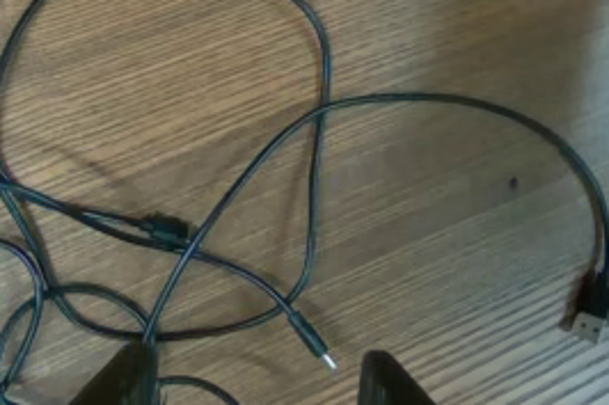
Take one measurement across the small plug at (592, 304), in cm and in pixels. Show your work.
Physical size ≈ 3.4 cm
Edge pixels: (584, 340), (600, 274)
Size in pixels = √((600 − 584)² + (340 − 274)²) = 68 px
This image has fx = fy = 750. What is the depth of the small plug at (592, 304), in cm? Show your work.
Depth = focal length × physical size / size in pixels = 750 × 3.4 / 68 = 37.5 cm
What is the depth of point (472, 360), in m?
0.355
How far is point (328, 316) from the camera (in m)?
0.339
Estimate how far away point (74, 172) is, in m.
0.314
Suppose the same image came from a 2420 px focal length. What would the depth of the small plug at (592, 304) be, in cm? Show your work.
Depth = focal length × physical size / size in pixels = 2420 × 3.4 / 68 = 121.0 cm
